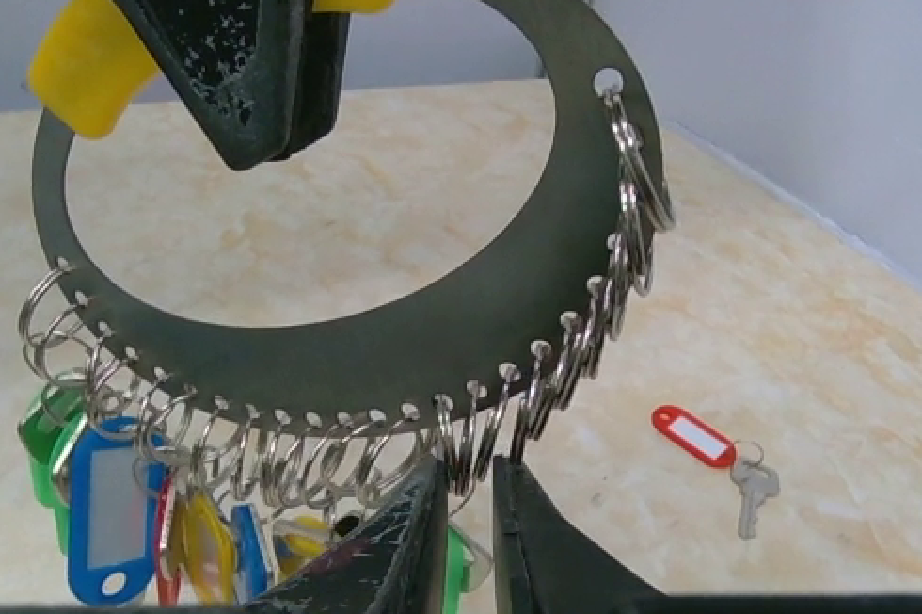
Q1. from the fingertips, is the red-tagged key near x=674, y=422 under 10 cm away
A1. Nope

